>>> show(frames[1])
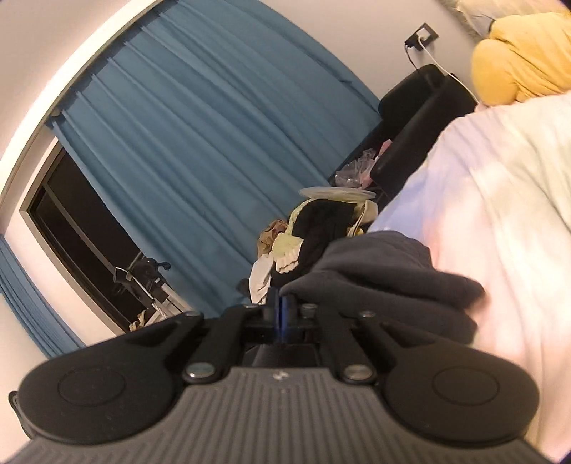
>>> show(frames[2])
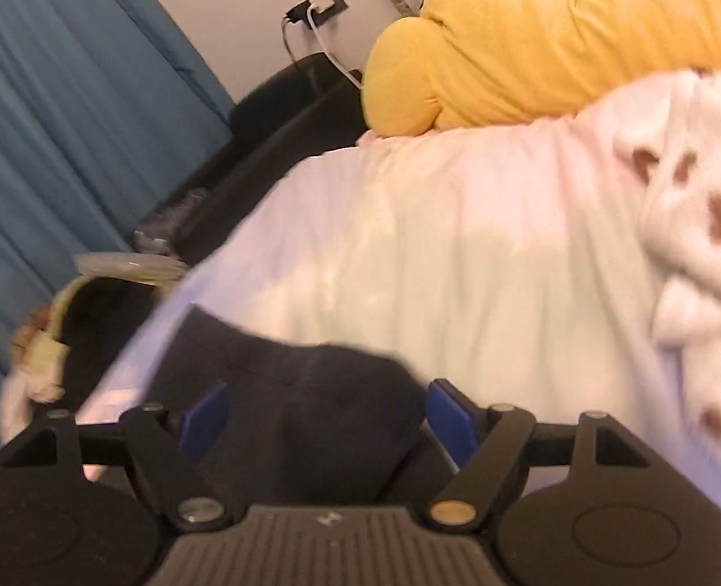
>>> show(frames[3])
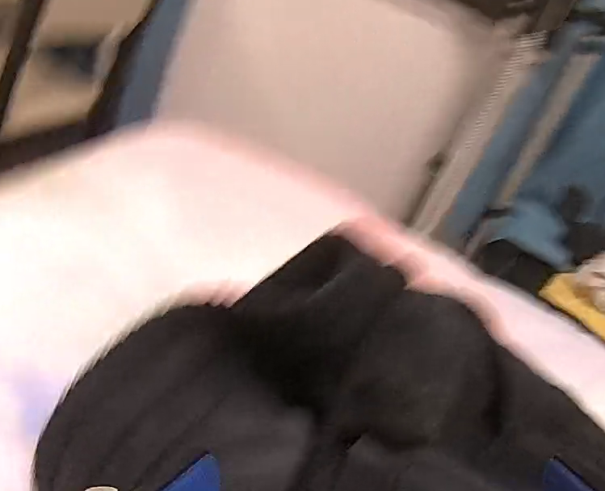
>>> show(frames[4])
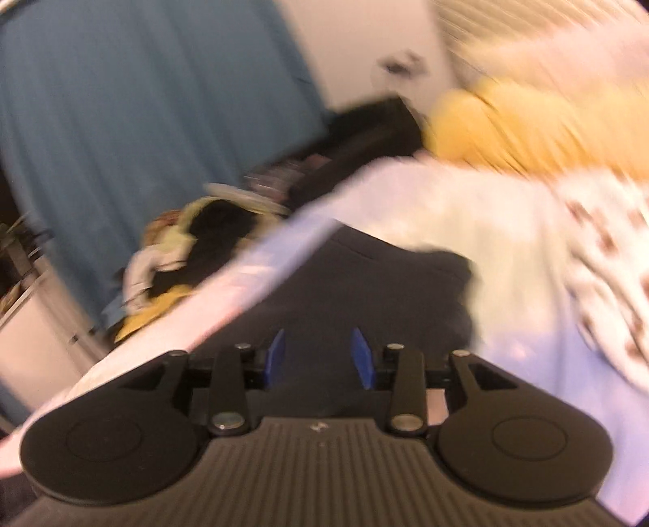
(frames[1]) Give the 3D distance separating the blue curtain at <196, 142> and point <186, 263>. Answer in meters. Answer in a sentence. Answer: It comes to 0.7 m.
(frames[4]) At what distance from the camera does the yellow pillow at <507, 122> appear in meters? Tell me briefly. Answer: 0.5 m, roughly.
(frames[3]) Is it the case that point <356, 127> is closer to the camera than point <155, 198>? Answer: No
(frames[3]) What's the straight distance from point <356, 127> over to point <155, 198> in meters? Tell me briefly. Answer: Roughly 1.3 m.
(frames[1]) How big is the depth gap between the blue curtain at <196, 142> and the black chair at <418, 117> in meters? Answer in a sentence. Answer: My estimate is 0.6 m.
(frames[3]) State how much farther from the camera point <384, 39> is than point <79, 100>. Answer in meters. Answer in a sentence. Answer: Point <384, 39> is 0.3 m farther back.
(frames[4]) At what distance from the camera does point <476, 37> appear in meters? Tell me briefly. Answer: Close to 0.6 m.
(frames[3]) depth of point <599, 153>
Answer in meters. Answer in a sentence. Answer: I'd say 1.4 m.
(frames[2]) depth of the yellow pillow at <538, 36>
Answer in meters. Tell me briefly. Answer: Roughly 0.4 m from the viewpoint.
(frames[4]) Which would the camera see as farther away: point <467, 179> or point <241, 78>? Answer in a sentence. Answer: That would be point <241, 78>.
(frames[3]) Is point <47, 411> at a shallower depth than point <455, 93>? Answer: Yes
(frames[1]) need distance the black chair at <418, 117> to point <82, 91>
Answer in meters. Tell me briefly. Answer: Looks like 2.0 m.
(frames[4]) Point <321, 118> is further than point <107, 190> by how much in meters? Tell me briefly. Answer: 0.5 m.
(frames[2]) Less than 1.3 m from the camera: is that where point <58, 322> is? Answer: Yes
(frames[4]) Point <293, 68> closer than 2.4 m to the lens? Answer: Yes
